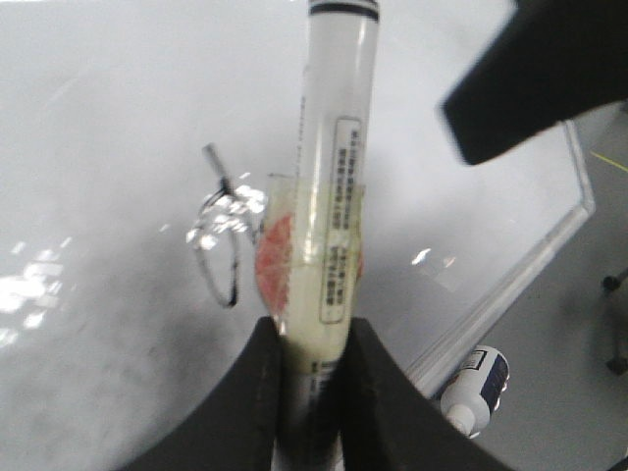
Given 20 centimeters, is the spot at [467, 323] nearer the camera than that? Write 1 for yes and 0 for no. 0
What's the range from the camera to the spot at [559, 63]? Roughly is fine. 13 centimeters.
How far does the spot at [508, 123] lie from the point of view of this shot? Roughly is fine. 13 centimeters.
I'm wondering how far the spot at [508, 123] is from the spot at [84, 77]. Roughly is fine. 13 centimeters.
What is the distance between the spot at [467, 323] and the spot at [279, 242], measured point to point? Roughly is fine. 22 centimeters.
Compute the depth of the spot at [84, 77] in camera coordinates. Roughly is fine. 15 centimeters.
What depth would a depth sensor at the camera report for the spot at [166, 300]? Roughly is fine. 16 centimeters.
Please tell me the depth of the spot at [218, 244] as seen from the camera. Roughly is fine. 17 centimeters.
